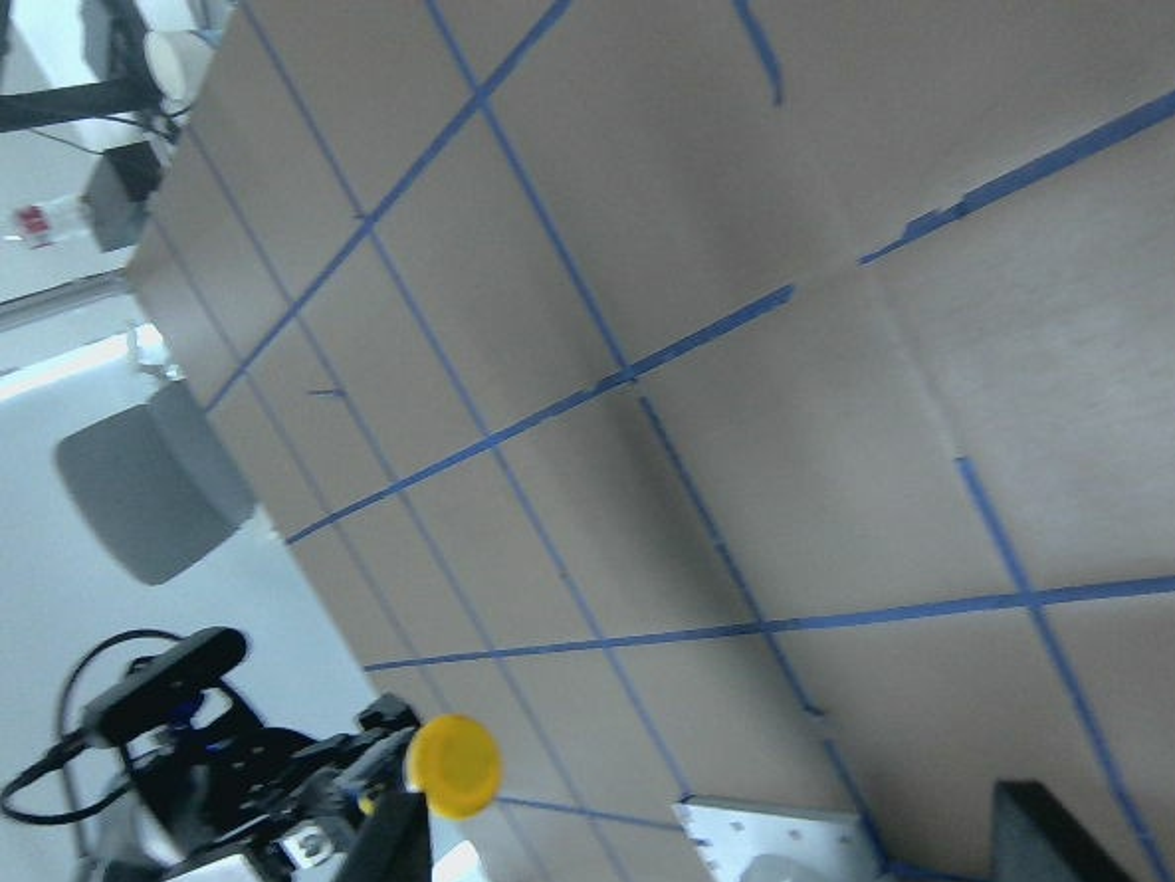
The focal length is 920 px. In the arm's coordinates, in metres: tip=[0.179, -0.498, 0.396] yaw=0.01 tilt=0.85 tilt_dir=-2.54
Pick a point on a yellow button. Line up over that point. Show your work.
Yellow button: at (450, 758)
Where the gripper would land: right of the image
Gap right in the image ≈ -0.197 m
Gap up in the image ≈ -0.188 m
Image right, in the arm's axes = (cos(yaw), sin(yaw)) = (cos(0.01), sin(0.01)) = (1.000, 0.010)
Image up, in the arm's axes = (-sin(yaw), cos(yaw)) = (-0.010, 1.000)
Move = gap right × image right + gap up × image up = -0.197 × (1.000, 0.010) + (-0.188) × (-0.010, 1.000) = (-0.195, -0.190) m
New position = tip + move = (0.179, -0.498) + (-0.195, -0.190) = (-0.016, -0.688) m
Distance to move = √((-0.195)² + (-0.190)²) = 0.272 m
Lined up already (within 0.02 m)? 0.272 ≥ 0.02, so no
